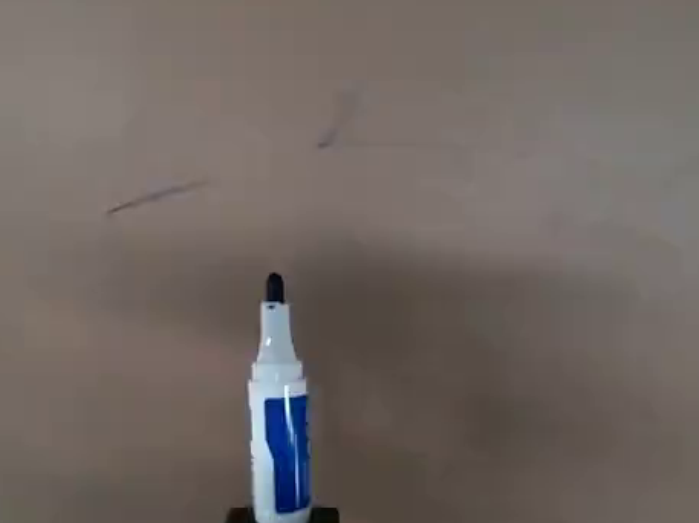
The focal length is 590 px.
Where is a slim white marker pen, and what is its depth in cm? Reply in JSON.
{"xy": [276, 389], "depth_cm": 13.7}
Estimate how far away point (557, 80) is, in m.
0.178
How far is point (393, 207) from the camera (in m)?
0.197
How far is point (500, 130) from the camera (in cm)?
18.4
